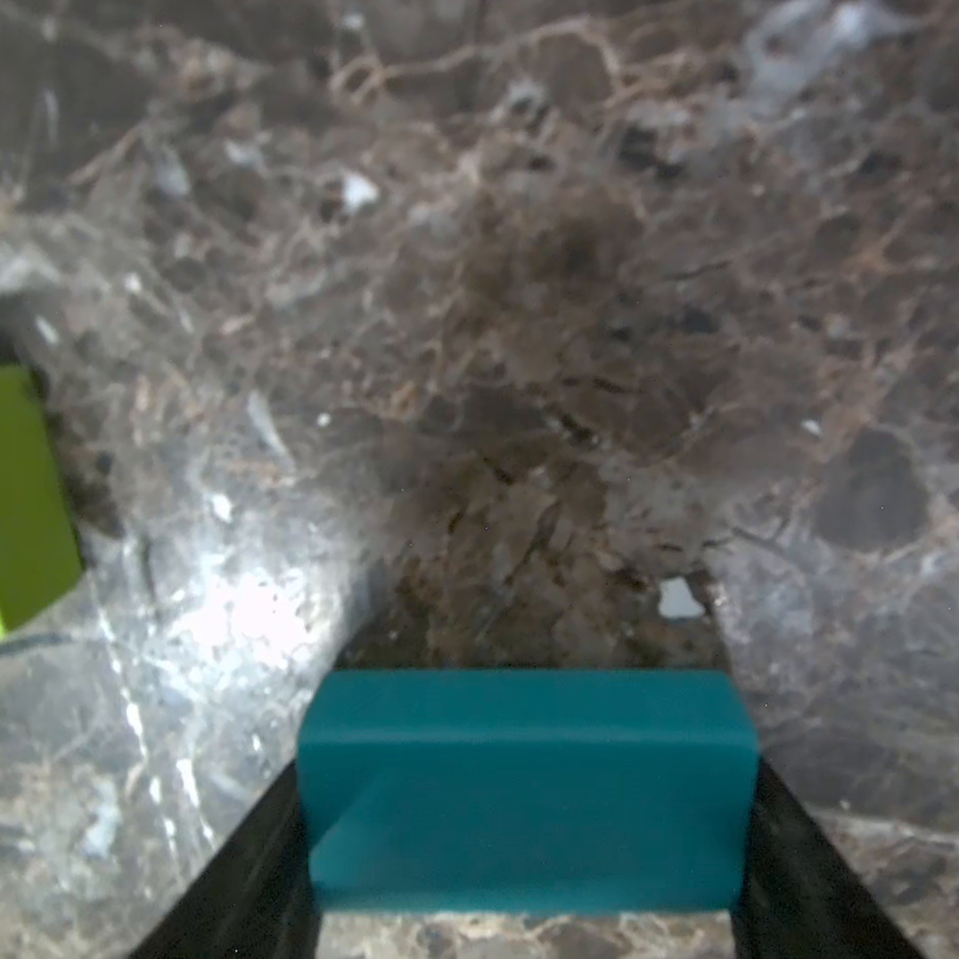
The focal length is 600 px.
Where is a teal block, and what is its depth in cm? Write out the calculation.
Pixel: (493, 790)
Opposite edges: (300, 790), (753, 792)
Size in the image = √((753 − 300)² + (792 − 790)²) = 453 px
Actual size ≈ 6.0 cm
Depth = focal length × actual size / size in the image = 600 × 6.0 / 453 = 7.9 cm
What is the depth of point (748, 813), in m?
0.081
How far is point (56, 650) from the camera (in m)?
0.092
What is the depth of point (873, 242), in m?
0.076
